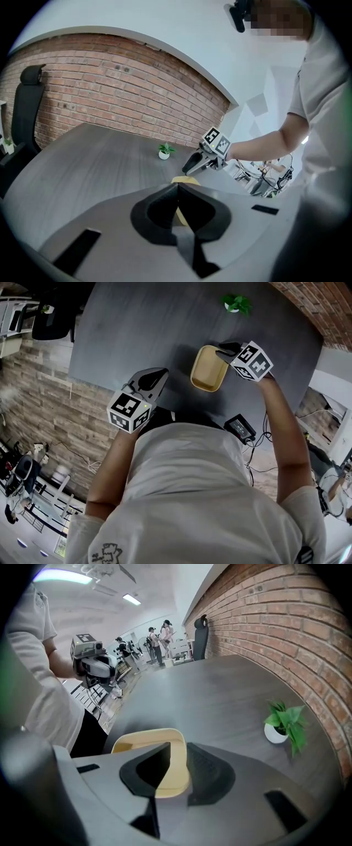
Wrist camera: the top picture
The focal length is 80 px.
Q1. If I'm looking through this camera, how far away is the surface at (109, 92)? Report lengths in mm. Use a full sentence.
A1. In camera coordinates, the surface at (109, 92) has a depth of 441mm.

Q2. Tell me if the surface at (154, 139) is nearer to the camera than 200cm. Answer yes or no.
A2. Yes

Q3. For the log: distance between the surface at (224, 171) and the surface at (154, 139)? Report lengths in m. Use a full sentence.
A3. Going straight from the surface at (224, 171) to the surface at (154, 139) covers 0.695m.

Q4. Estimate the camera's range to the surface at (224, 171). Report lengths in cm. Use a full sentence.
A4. The estimated depth of the surface at (224, 171) from the camera is 66.8cm.

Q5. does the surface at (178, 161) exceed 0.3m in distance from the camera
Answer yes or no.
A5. Yes

